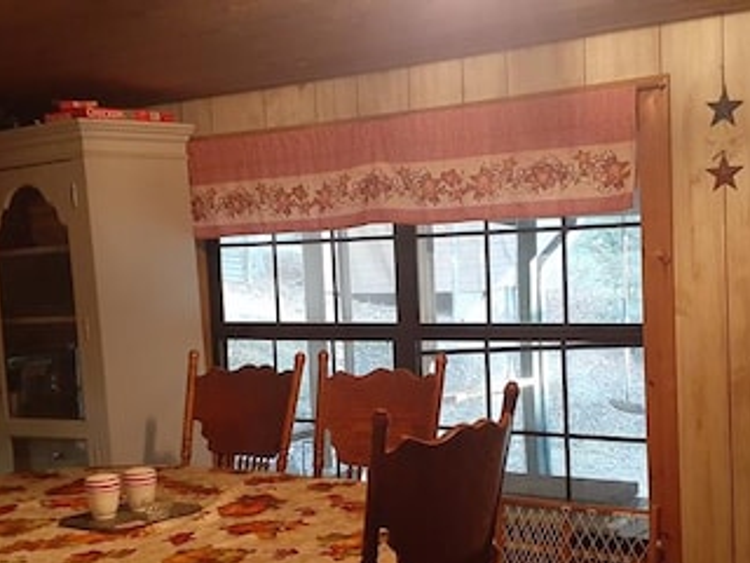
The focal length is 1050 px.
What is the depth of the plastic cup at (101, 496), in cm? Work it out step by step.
Opposite edges: (103, 471), (103, 521)
Real size ≈ 10.1 cm
Size in pixels = 521 - 471 = 50 px
Distance = focal length × real size / size in pixels = 1050 × 10.1 / 50 = 212.1 cm
